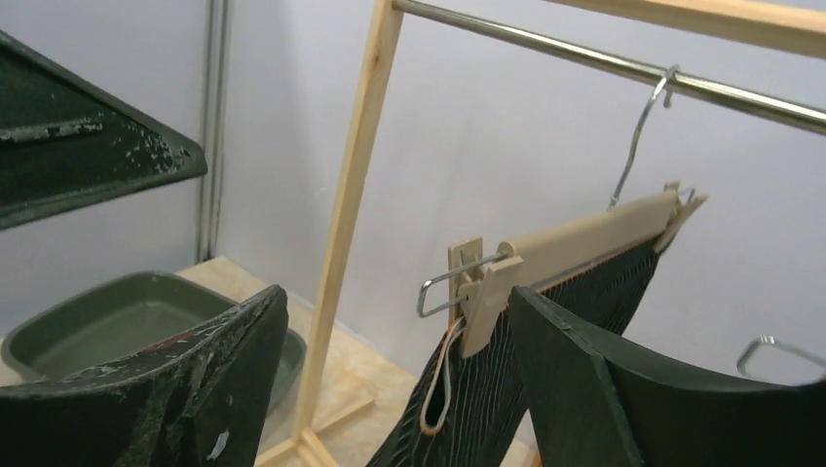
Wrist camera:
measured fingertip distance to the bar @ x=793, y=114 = 20.4 cm.
